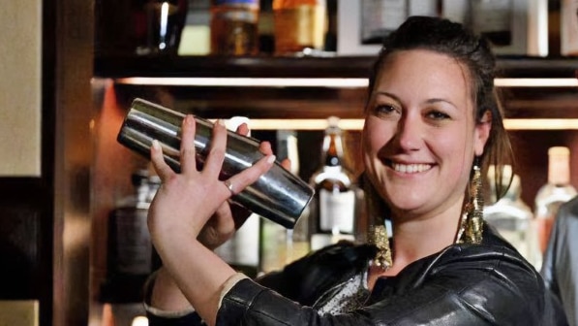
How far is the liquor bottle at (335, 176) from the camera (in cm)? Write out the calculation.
Endpoints: (333, 117), (333, 244)
True size ≈ 19.4 cm
Size in the image = 244 - 117 = 127 px
Focal length ≈ 1240 px
Distance = focal length · true size / size in the image = 1240 · 19.4 / 127 = 189.4 cm
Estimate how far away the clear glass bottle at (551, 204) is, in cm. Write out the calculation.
Endpoints: (568, 148), (541, 252)
True size ≈ 16.4 cm
Size in the image = √((568 - 541)² + (252 - 148)²) = 107 px
Distance = focal length · true size / size in the image = 1240 · 16.4 / 107 = 190.1 cm
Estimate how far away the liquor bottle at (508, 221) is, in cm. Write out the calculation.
Endpoints: (484, 207), (541, 261)
True size ≈ 11.9 cm
Size in the image = √((541 - 484)² + (261 - 207)²) = 79 px
Distance = focal length · true size / size in the image = 1240 · 11.9 / 79 = 186.8 cm
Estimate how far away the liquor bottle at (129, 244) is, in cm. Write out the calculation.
Endpoints: (142, 168), (126, 303)
True size ≈ 20.1 cm
Size in the image = √((142 - 126)² + (303 - 168)²) = 136 px
Distance = focal length · true size / size in the image = 1240 · 20.1 / 136 = 183.3 cm
